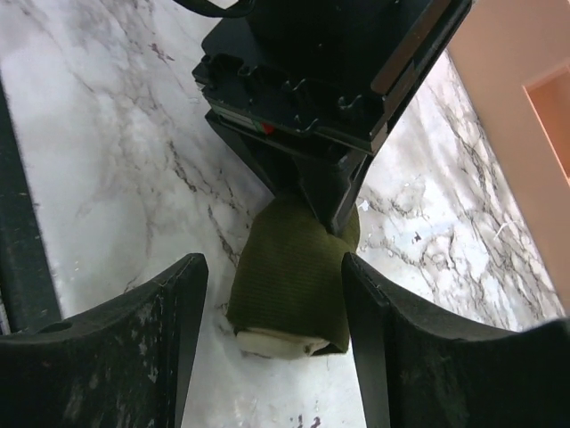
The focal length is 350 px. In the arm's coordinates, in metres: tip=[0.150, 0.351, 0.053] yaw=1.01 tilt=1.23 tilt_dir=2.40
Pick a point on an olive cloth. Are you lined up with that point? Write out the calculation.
Olive cloth: at (286, 308)
Where the gripper would land if it went straight down: (270, 263)
Gap right in the image ≈ 0.005 m
Gap up in the image ≈ -0.019 m
Image right, in the arm's axes = (cos(yaw), sin(yaw)) = (cos(1.01), sin(1.01)) = (0.532, 0.847)
Image up, in the arm's axes = (-sin(yaw), cos(yaw)) = (-0.847, 0.532)
Move = gap right × image right + gap up × image up = 0.005 × (0.532, 0.847) + (-0.019) × (-0.847, 0.532) = (0.019, -0.006) m
New position = tip + move = (0.150, 0.351) + (0.019, -0.006) = (0.169, 0.345) m
Distance to move = √(0.019² + (-0.006)²) = 0.01992 m
Lined up (within 0.02 m)? 0.01992 < 0.02, so yes
